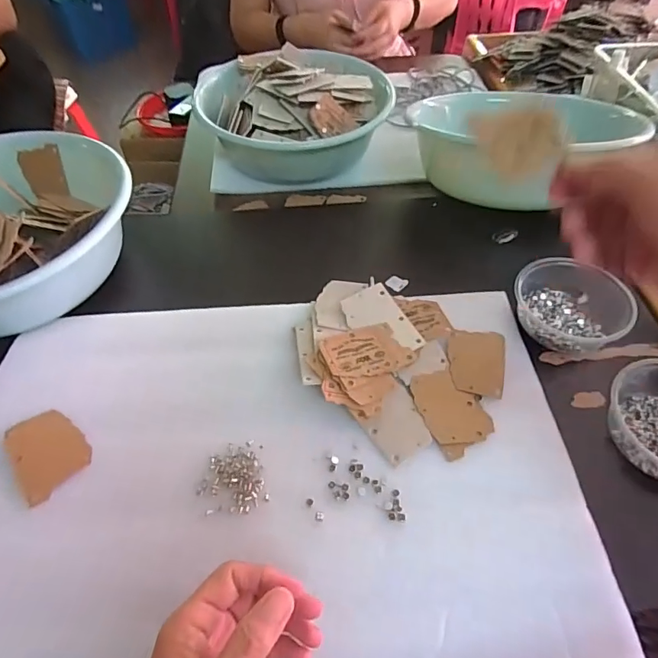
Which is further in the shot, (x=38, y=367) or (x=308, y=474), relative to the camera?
(x=38, y=367)

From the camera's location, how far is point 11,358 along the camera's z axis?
457 millimetres

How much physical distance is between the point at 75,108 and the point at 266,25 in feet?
2.76

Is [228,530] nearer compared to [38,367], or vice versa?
[228,530]

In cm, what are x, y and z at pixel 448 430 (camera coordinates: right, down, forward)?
(10.5, 9.0, 40.7)

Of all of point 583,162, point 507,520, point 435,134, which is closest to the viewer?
point 583,162

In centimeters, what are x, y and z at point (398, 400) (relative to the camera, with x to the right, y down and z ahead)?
(6.3, 6.5, 42.3)

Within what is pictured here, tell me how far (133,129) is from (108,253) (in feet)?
3.22

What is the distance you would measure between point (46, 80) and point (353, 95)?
3.706ft

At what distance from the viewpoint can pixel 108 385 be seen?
0.45 metres

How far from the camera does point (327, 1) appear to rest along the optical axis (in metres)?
1.07

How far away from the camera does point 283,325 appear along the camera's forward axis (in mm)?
482

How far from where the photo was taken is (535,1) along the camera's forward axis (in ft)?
6.15

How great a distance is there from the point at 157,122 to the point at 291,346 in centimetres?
115.2

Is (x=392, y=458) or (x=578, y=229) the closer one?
(x=578, y=229)

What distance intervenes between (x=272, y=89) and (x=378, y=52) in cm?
43.2

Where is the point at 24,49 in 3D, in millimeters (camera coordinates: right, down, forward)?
(-817, -749, 1239)

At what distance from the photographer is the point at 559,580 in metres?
0.33

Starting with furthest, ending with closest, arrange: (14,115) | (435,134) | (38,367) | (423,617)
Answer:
1. (14,115)
2. (435,134)
3. (38,367)
4. (423,617)

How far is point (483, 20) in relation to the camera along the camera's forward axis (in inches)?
76.71

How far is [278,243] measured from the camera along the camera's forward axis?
717 mm

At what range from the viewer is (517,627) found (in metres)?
0.32

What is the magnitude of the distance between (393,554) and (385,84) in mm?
660
